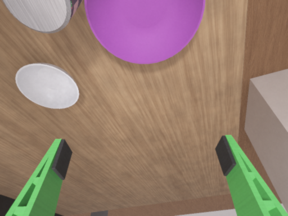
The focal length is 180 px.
* **depth reading for the surface at 8,73:** 15 in
* **depth reading for the surface at 44,108:** 19 in
* **depth reading for the surface at 86,119:** 20 in
* **depth reading for the bowl at 144,27:** 13 in
* **depth reading for the surface at 4,91:** 17 in
* **depth reading for the surface at 64,94:** 17 in
* **the surface at 25,66 camera distance:** 13 in
